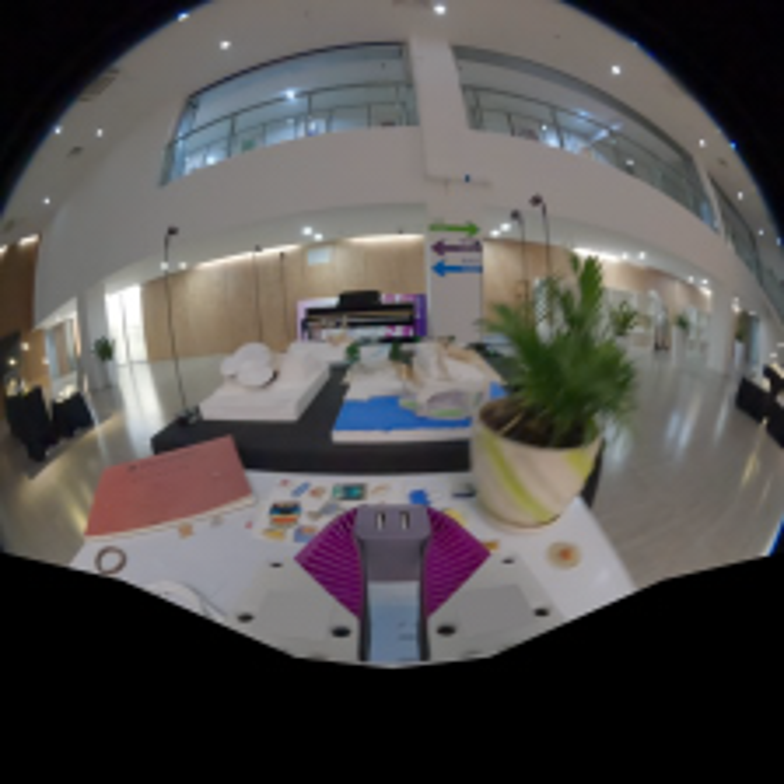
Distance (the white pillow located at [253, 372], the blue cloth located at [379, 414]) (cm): 43
